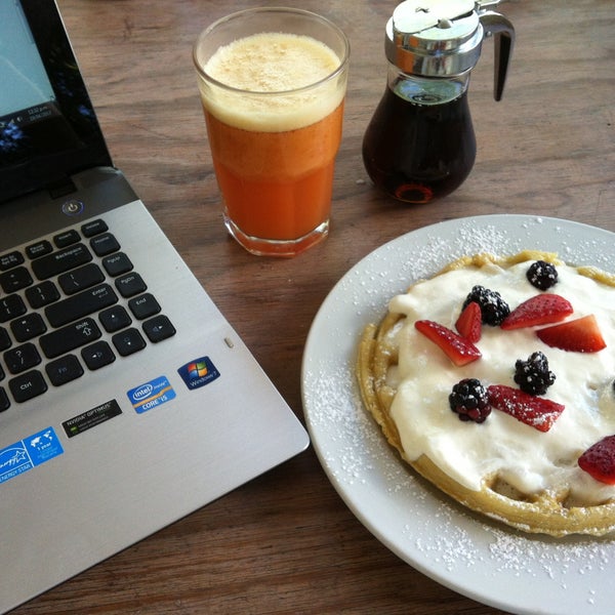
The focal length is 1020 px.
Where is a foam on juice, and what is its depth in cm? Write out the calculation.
Pixel: (273, 82)
Endpoints: (200, 87), (342, 83)
Size in the image = √((342 - 200)² + (87 - 83)²) = 142 px
Actual size ≈ 7.2 cm
Distance = focal length × actual size / size in the image = 1020 × 7.2 / 142 = 51.7 cm
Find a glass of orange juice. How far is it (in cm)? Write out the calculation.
Pixel: (273, 122)
Endpoints: (267, 7), (279, 255)
Size in the image = √((279 - 267)² + (255 - 7)²) = 248 px
Actual size ≈ 12.8 cm
Distance = focal length × actual size / size in the image = 1020 × 12.8 / 248 = 52.6 cm
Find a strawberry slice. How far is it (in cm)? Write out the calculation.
Pixel: (525, 406)
Endpoints: (487, 392), (557, 419)
Size in the image = √((557 - 487)² + (419 - 392)²) = 75 px
Actual size ≈ 3.4 cm
Distance = focal length × actual size / size in the image = 1020 × 3.4 / 75 = 46.2 cm
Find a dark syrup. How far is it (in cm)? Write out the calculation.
Pixel: (419, 147)
Endpoints: (363, 161), (474, 133)
Size in the image = √((474 - 363)² + (161 - 133)²) = 114 px
Actual size ≈ 6.3 cm
Distance = focal length × actual size / size in the image = 1020 × 6.3 / 114 = 56.4 cm
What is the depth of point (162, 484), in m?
0.451
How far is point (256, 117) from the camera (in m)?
0.494
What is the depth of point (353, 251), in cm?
57.1
